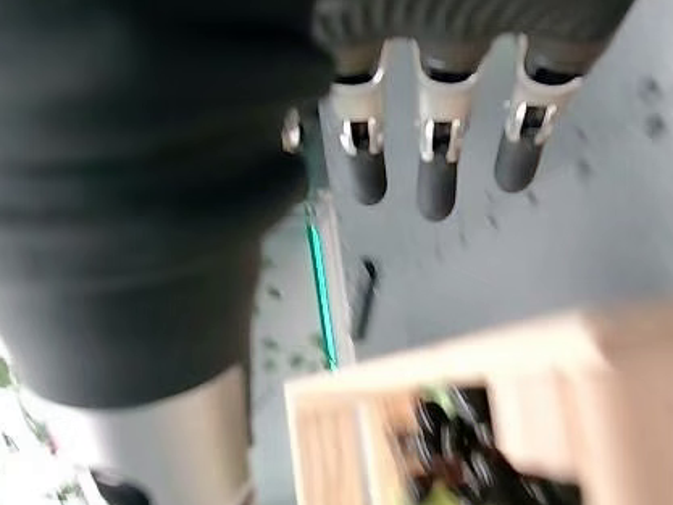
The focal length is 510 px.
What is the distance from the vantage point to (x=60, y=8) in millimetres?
48

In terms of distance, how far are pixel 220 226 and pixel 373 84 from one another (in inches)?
3.93

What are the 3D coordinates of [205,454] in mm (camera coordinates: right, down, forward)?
(-18, 28, 70)

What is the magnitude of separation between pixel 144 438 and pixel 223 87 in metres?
0.044

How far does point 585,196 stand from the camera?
275 millimetres

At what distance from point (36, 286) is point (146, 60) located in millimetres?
27

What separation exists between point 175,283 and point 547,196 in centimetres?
28.8

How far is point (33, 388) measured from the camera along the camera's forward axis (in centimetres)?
6.5

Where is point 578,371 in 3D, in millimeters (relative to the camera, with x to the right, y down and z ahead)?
(55, 27, 110)

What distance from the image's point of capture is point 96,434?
65 mm

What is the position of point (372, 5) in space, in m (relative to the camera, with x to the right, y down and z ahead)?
(0.005, -0.033, 0.074)

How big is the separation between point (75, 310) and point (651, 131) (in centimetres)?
25.5

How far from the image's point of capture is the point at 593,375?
10.7 centimetres

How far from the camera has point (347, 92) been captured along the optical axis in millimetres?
148

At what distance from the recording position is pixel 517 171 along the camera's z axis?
16.6cm

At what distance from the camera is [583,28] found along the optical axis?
0.082m

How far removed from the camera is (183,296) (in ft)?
0.201

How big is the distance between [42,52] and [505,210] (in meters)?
0.333
